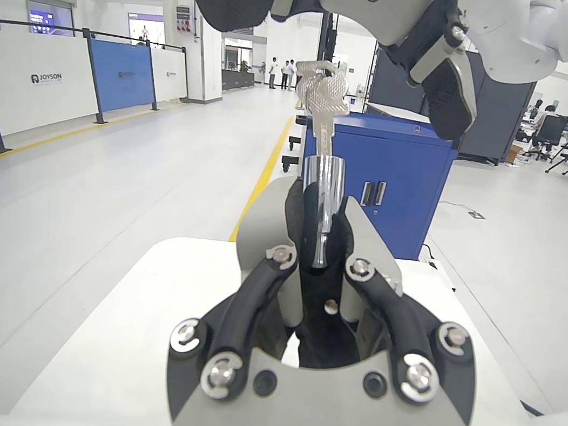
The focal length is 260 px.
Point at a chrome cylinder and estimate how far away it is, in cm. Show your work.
Pixel: (323, 170)
Endpoints: (321, 267), (325, 155)
Apparent size = √((325 − 321)² + (267 − 155)²) = 112 px
Real size ≈ 4.9 cm
Distance from the camera = focal length × real size ÷ apparent size = 260 × 4.9 ÷ 112 = 11.4 cm
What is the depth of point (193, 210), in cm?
175.2
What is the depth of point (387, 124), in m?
1.14
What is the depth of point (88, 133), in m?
3.00
